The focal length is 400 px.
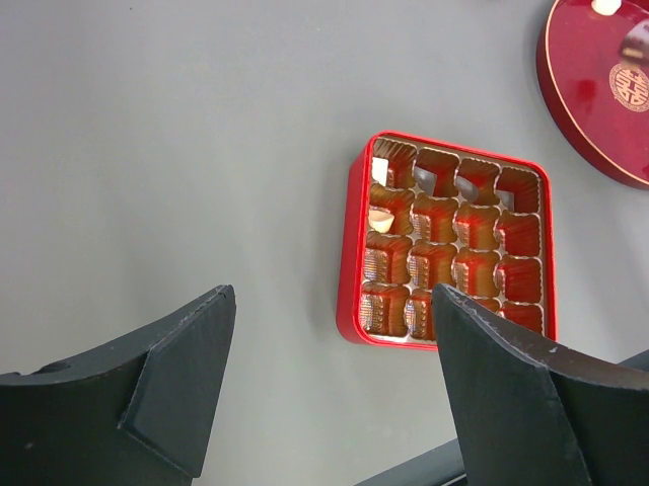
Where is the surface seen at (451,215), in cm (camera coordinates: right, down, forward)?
(11.2, -2.6, 36.4)

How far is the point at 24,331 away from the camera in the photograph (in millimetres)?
295

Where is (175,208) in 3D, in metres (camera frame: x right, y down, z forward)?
(-0.133, -0.031, 0.342)

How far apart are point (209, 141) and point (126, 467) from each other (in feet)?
1.069

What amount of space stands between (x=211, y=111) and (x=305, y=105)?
9.1 cm

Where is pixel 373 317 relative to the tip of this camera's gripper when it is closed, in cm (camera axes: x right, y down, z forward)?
(3.9, 4.8, 20.9)

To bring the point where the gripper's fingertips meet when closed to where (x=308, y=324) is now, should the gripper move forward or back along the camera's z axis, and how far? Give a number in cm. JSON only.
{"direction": "forward", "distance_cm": 20.0}

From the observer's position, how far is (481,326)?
9.9 cm

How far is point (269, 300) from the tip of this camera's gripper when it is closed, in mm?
205

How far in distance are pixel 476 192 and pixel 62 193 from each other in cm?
37.4

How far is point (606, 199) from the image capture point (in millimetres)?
463

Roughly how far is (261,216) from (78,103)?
185mm

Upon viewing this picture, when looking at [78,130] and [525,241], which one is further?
[525,241]

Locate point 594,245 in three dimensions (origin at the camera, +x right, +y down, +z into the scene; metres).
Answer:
(0.300, 0.002, 0.444)

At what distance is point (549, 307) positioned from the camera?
1.152 ft

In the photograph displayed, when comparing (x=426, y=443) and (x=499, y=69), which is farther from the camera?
(x=499, y=69)

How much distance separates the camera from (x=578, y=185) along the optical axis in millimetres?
457

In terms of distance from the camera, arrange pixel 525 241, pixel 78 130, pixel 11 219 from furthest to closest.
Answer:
pixel 525 241 → pixel 78 130 → pixel 11 219

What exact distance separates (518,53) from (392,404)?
436mm

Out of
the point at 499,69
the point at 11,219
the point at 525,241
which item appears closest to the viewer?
the point at 11,219

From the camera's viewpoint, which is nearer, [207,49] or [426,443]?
[426,443]

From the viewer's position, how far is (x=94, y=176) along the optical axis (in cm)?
33.1

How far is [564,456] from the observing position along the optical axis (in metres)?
0.064

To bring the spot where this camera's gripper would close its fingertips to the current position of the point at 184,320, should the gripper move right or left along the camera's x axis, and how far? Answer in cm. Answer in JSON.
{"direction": "left", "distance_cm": 4.0}

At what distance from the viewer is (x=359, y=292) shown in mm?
314

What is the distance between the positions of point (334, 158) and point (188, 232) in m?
0.154

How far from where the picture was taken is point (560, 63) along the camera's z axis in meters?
0.486
